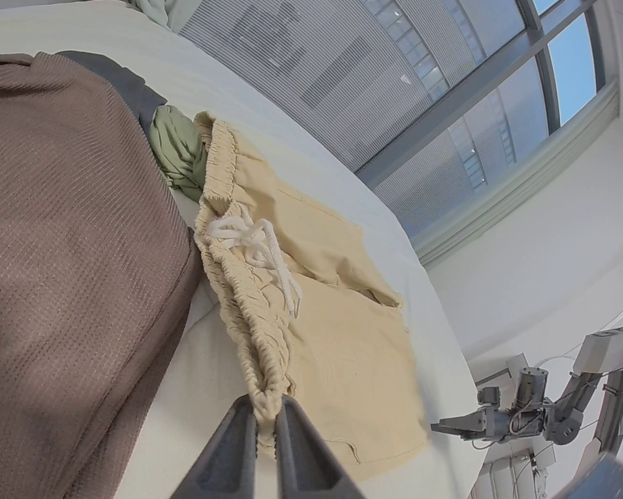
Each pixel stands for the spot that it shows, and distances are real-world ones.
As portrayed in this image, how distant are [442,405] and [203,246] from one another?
60.8 centimetres

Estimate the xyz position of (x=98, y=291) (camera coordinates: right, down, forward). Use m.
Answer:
(-0.102, 0.019, 0.090)

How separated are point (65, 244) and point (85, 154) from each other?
2.78 inches

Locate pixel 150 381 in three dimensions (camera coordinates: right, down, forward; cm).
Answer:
(-8.5, 7.1, 10.3)

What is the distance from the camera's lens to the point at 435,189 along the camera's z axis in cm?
175.5

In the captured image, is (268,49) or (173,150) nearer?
(173,150)

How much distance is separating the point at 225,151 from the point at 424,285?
1.040m

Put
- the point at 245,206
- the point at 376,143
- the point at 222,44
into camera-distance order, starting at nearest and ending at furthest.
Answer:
the point at 245,206, the point at 222,44, the point at 376,143

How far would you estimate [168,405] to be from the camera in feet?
0.373

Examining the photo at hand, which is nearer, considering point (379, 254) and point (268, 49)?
point (379, 254)

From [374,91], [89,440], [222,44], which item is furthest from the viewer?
[374,91]

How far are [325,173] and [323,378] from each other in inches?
26.71

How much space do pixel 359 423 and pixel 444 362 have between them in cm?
58.1

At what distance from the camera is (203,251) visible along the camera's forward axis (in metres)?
0.154

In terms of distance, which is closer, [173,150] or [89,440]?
[89,440]

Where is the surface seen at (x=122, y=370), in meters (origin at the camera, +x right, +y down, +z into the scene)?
(-0.088, 0.057, 0.086)

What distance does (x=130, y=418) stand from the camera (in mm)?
84

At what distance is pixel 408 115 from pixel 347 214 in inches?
45.14

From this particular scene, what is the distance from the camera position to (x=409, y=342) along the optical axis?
0.451m

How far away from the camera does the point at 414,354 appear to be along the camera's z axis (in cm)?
46.7

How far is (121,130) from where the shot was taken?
0.147 metres

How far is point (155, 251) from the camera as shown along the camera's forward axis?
0.130 metres

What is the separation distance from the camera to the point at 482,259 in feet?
6.473
